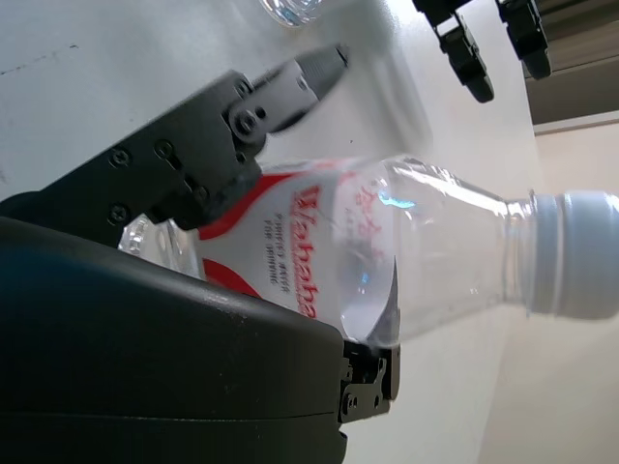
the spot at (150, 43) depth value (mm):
169
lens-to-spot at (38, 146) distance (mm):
139
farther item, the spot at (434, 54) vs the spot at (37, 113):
spot at (434, 54)
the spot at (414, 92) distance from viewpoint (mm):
362
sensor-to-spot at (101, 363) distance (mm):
51
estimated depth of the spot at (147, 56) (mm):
168
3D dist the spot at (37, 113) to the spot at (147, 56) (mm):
53
